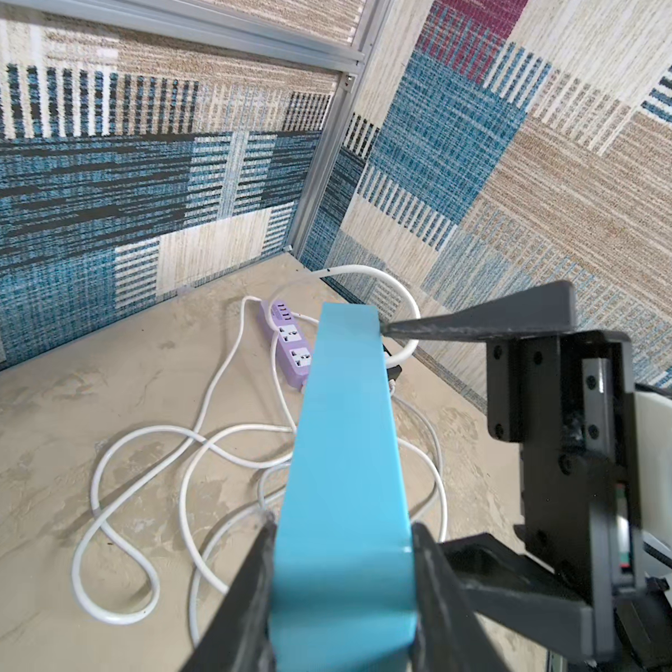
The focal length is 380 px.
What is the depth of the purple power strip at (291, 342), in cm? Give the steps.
Physical size ~ 14.7 cm
Opposite edges: (287, 306), (298, 389)
Apparent size = sqrt((298 - 287)**2 + (389 - 306)**2) = 84 px
Depth = focal length * physical size / apparent size = 380 * 14.7 / 84 = 66.5 cm
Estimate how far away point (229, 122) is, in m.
0.542
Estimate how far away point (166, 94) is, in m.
0.437
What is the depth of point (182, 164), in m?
0.517
